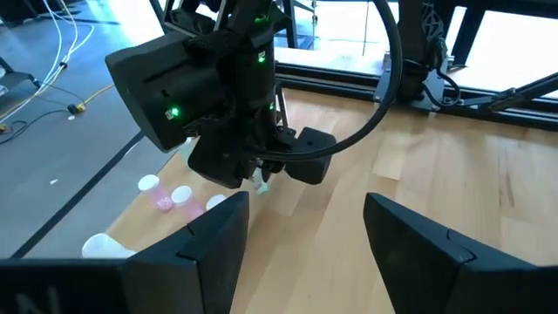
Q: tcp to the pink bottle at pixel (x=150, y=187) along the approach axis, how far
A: The along-axis distance from the fingertips to the pink bottle at pixel (x=150, y=187) works out to 0.250 m.
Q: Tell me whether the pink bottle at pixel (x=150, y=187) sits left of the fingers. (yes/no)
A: yes
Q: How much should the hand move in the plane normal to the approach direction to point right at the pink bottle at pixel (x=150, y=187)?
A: To center the pink bottle at pixel (x=150, y=187) on the tool axis, the gripper moves 0.190 m to the left and 0.110 m down.
